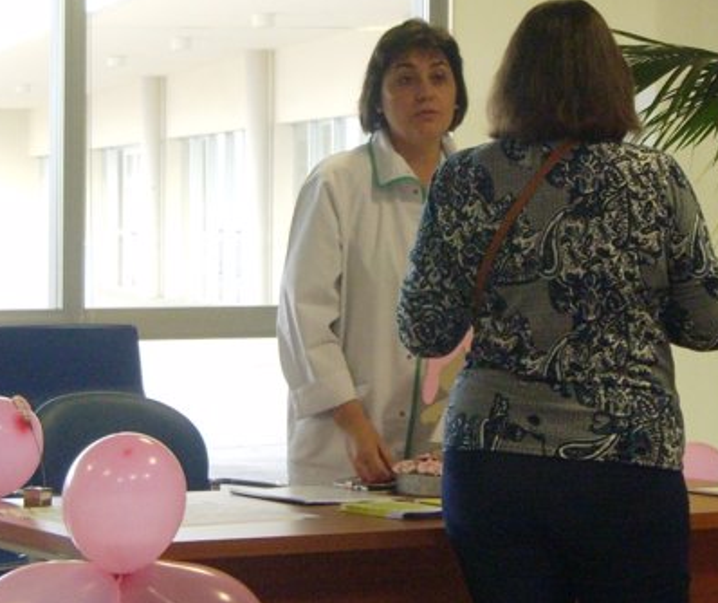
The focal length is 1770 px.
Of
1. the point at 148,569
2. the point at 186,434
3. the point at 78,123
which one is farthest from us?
the point at 78,123

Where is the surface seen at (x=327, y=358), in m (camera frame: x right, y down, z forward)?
(-0.05, 0.10, 3.03)

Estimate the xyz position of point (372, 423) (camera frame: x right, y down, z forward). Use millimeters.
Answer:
(24, 214, 3105)

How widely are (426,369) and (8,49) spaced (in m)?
2.58

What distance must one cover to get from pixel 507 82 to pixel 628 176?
0.70 ft

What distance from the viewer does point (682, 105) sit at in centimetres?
473

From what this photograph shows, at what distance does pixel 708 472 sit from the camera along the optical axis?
3326 mm

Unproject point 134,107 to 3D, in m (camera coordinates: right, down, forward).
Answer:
(-0.68, -0.59, 5.44)

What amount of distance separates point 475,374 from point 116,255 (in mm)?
3149

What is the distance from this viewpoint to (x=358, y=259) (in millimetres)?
3108

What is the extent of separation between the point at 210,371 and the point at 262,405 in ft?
1.02

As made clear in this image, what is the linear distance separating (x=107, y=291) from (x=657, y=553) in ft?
10.6

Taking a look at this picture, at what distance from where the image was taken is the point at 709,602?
295cm

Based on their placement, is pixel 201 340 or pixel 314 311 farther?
pixel 201 340

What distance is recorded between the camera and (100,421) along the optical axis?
142 inches

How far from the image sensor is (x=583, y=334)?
229 centimetres

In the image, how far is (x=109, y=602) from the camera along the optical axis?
7.38 ft

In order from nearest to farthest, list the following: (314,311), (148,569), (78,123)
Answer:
(148,569)
(314,311)
(78,123)

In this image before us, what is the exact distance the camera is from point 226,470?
813 centimetres

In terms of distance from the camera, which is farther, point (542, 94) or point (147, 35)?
point (147, 35)

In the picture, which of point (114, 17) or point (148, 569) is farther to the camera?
point (114, 17)

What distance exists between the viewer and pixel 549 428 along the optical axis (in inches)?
89.9

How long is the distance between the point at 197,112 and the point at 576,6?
11.6 ft
